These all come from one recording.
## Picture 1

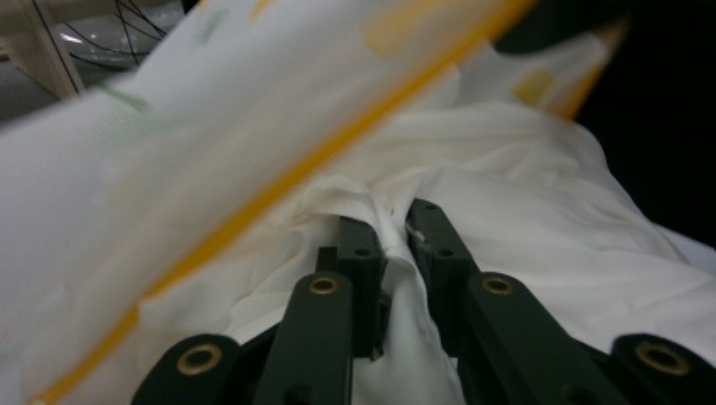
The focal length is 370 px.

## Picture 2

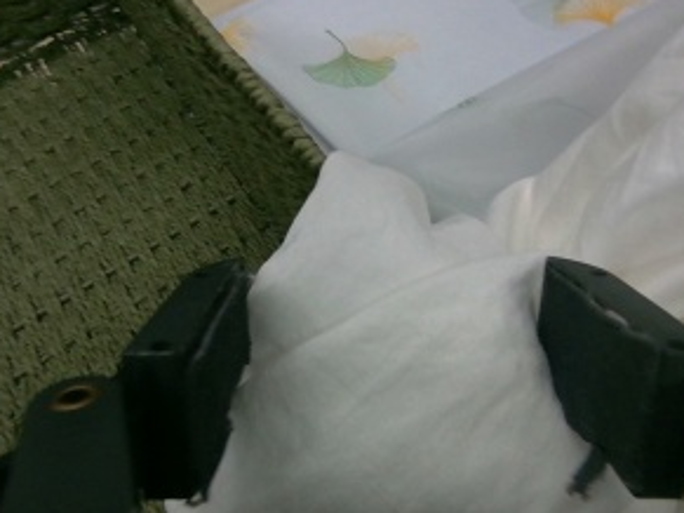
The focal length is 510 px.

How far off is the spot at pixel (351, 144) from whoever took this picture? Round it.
1 ft

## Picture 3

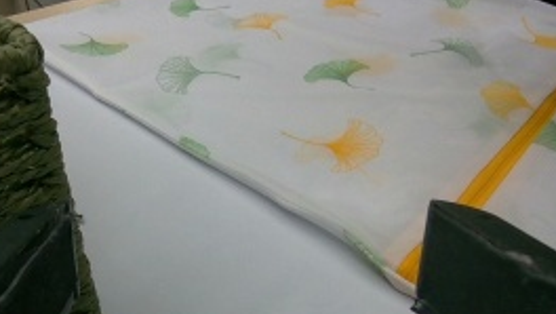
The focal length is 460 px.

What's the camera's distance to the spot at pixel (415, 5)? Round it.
2 ft

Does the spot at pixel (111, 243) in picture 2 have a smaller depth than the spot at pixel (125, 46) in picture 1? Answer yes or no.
yes

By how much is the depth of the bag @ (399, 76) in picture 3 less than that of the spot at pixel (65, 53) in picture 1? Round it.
3 ft

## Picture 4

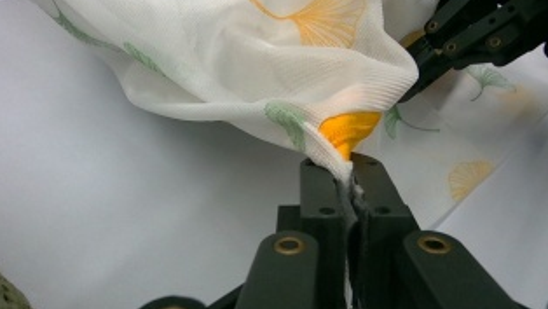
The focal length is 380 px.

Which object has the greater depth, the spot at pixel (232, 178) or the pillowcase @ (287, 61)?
the spot at pixel (232, 178)

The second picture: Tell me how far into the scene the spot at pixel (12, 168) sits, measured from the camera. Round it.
1 ft

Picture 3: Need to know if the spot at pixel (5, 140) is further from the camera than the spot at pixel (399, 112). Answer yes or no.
no

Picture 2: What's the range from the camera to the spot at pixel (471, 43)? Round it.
1 ft

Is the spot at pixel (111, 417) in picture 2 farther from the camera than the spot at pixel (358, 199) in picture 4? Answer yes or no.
no

